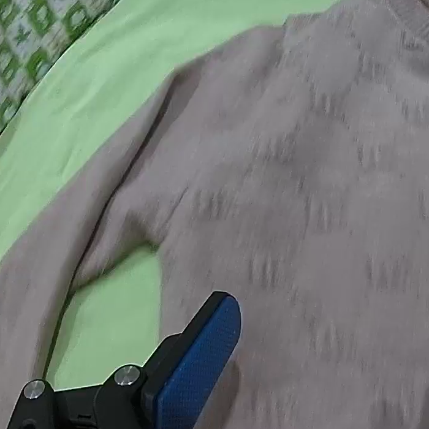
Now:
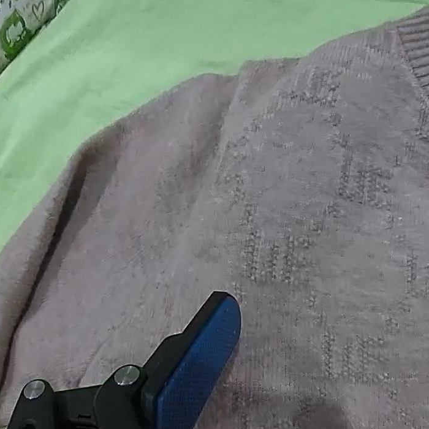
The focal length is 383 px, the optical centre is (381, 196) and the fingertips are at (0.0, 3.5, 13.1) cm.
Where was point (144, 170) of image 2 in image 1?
[224, 81]
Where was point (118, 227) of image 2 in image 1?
[206, 114]
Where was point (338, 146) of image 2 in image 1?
[355, 50]
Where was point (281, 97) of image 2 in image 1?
[317, 28]
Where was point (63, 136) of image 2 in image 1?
[145, 76]
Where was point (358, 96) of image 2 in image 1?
[363, 25]
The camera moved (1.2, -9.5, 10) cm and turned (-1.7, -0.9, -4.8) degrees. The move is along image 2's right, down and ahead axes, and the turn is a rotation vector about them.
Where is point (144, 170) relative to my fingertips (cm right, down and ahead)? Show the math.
Match in image 1: (224, 81)
Lens distortion: too large to triangulate
Estimated depth ≈ 16.9 cm
Right of the camera ≈ -12.2 cm
Down from the camera ≈ -1.3 cm
Offset = (right, down, depth) - fingertips = (-12.2, -1.3, 16.9) - (0.0, 3.5, 13.1) = (-12.2, -4.8, 3.8) cm
Between the fingers? no
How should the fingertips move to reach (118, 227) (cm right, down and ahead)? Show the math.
Match in image 1: (206, 114)
Lens distortion: too large to triangulate
Estimated depth ≈ 15.6 cm
Right of the camera ≈ -13.0 cm
Down from the camera ≈ 1.5 cm
Offset = (right, down, depth) - fingertips = (-13.0, 1.5, 15.6) - (0.0, 3.5, 13.1) = (-13.0, -2.0, 2.5) cm
Between the fingers? no
